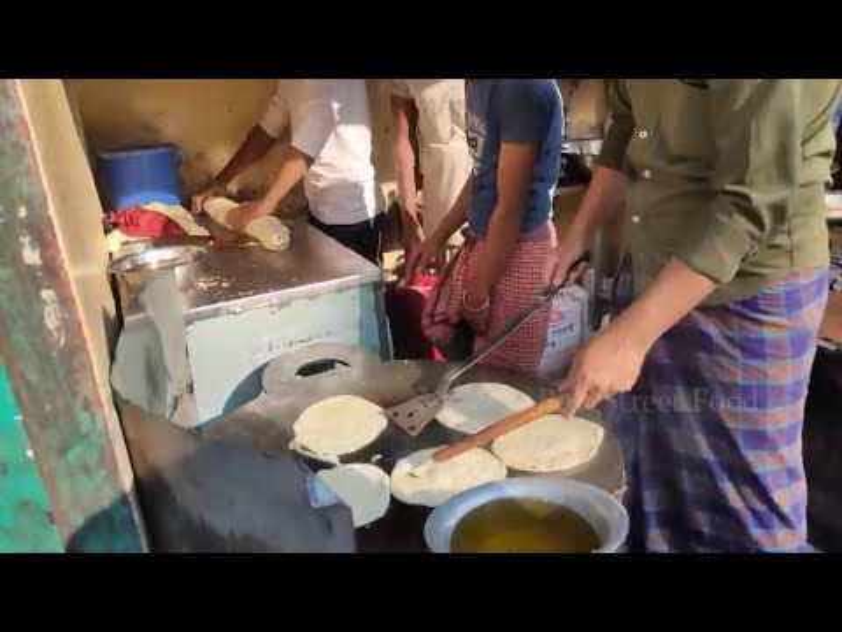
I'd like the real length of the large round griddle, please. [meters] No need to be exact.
0.8
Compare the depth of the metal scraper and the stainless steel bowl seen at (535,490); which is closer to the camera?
stainless steel bowl
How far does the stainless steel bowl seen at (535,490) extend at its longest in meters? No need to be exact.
0.3
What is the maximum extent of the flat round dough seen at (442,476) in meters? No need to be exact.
0.2
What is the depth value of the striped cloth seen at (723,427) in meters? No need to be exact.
2.1
